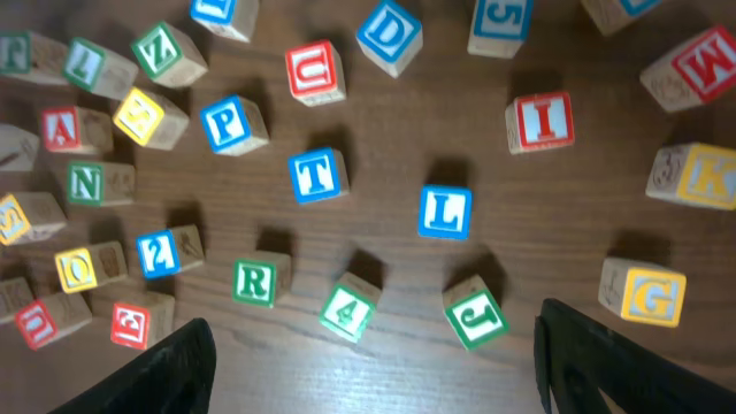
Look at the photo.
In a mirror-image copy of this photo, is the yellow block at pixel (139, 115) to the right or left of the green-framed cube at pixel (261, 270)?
Right
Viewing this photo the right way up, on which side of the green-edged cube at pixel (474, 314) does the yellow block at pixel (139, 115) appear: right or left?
Left
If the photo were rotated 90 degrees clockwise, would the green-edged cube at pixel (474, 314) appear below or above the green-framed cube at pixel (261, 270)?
Below
